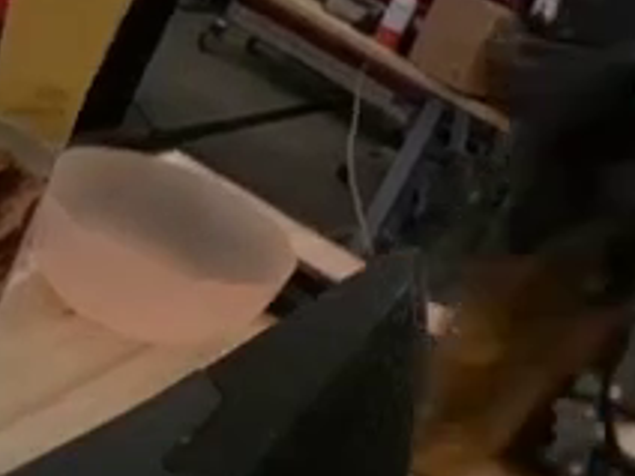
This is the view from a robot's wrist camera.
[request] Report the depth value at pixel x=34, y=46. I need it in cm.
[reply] 40.5 cm
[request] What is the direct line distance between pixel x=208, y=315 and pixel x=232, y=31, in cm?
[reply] 411.0 cm
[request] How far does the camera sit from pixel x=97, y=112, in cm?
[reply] 308.9 cm
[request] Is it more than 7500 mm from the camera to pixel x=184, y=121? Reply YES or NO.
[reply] NO
